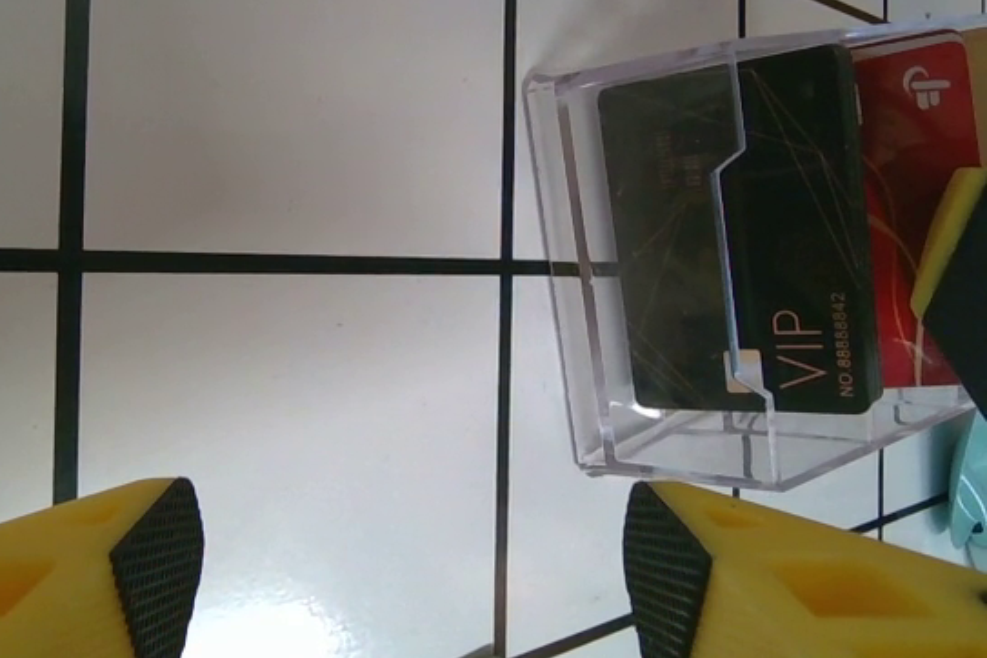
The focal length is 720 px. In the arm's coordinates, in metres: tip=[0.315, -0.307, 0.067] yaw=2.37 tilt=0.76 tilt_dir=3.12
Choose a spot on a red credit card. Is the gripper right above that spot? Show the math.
Red credit card: pixel (917, 97)
Where the gripper would land: (241, 430)
Offset right in the picture ≈ 0.137 m
Offset up in the picture ≈ 0.072 m
Picture right, in the arm's axes = (cos(yaw), sin(yaw)) = (cos(2.37), sin(2.37)) = (-0.717, 0.697)
Picture up, in the arm's axes = (-sin(yaw), cos(yaw)) = (-0.697, -0.717)
Move = offset right * picture right + offset up * picture up = 0.137 * (-0.717, 0.697) + 0.072 * (-0.697, -0.717) = (-0.148, 0.044) m
Goal = tip + move = (0.315, -0.307) + (-0.148, 0.044) = (0.167, -0.263) m
Distance to move = sqrt((-0.148)^2 + 0.044^2) = 0.154 m
Lined up (within 0.02 m)? 0.154 >= 0.02, so no
